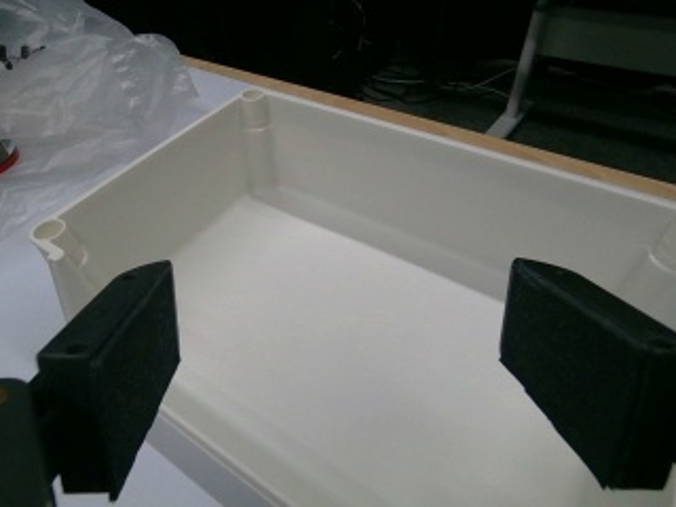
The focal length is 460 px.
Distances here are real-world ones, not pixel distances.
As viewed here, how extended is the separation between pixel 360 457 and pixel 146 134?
340 millimetres

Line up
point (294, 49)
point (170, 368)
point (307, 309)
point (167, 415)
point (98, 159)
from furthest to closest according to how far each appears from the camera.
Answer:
point (294, 49), point (98, 159), point (307, 309), point (167, 415), point (170, 368)

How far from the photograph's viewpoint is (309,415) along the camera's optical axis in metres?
0.246

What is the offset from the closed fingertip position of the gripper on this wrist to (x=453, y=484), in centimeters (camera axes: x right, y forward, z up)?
(5.5, 11.0, -10.4)

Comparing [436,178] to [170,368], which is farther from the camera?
[436,178]

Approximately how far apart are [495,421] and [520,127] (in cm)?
164.8

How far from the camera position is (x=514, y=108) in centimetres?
170.2

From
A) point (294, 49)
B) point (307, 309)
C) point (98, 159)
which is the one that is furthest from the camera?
point (294, 49)

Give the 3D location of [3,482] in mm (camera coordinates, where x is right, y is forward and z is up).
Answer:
(-33, 43, -23)

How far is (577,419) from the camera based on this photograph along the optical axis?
0.082 metres

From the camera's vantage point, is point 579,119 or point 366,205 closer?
point 366,205

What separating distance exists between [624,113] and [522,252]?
5.903 feet

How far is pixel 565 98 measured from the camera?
1.837 meters

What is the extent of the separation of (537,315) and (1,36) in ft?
1.426

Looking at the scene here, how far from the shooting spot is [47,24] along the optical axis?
35.5cm

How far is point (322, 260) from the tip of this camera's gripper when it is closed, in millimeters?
212

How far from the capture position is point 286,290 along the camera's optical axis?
30.5cm

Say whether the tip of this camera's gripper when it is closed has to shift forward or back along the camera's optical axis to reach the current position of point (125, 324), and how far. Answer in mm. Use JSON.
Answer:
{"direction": "back", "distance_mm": 42}

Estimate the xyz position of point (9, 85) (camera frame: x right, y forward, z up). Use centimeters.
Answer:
(-27.1, 35.5, 13.9)

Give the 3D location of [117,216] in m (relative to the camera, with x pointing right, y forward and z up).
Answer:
(-0.136, 0.273, 0.023)

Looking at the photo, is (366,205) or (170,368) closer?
(170,368)

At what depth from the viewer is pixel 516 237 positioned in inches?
11.43

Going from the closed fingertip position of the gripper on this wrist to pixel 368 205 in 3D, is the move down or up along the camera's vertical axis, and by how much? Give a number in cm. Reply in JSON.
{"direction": "up", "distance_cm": 4.1}

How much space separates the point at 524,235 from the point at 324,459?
174mm

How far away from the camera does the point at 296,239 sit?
339mm

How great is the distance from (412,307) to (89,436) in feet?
0.816

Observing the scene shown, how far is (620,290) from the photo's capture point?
272mm
